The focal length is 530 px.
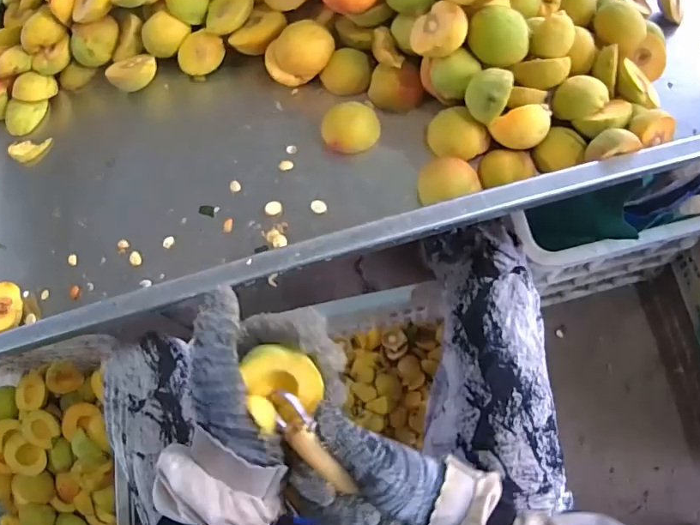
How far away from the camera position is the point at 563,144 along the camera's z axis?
47.0cm

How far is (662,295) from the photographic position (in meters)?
0.836

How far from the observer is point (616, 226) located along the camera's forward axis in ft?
1.935

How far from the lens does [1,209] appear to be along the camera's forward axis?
21.57 inches

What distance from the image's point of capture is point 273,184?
51.2 centimetres

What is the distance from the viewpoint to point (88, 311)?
0.428 metres

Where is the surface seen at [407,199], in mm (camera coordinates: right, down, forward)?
(55, -60, 497)

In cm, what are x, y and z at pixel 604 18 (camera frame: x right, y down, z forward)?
(28.0, -26.8, 48.8)

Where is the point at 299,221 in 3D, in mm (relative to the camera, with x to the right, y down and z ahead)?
(-47, -39, 498)

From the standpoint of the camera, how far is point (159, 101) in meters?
0.581

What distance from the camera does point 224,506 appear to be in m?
0.289

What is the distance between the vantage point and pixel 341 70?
528mm
